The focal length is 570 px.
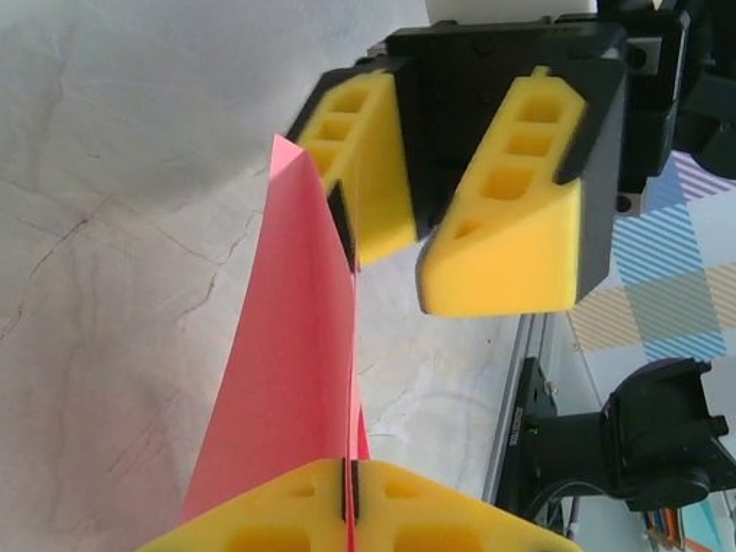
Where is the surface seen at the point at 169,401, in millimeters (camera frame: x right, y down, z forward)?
(-65, 41, 185)

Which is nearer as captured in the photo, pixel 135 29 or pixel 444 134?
pixel 444 134

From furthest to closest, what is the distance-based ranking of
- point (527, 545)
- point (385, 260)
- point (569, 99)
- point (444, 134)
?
point (385, 260) → point (444, 134) → point (569, 99) → point (527, 545)

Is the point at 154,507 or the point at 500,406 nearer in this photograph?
the point at 154,507

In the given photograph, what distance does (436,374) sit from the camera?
0.368 metres

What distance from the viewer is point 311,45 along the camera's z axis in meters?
0.325

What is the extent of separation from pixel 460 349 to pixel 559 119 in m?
0.295

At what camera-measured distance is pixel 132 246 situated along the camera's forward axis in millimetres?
186

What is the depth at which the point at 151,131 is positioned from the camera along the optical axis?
0.205m

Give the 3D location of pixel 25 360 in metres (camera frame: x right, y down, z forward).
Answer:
(-0.091, 0.023, 0.147)

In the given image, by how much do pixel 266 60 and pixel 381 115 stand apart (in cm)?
14.8

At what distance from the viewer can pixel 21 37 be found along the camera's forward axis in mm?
168

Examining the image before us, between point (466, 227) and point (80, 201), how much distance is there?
0.397 ft

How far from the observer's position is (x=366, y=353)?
300 mm

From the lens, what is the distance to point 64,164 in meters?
0.171

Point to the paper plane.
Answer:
(286, 363)

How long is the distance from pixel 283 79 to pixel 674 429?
1.103 ft

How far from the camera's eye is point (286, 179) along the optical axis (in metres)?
0.143
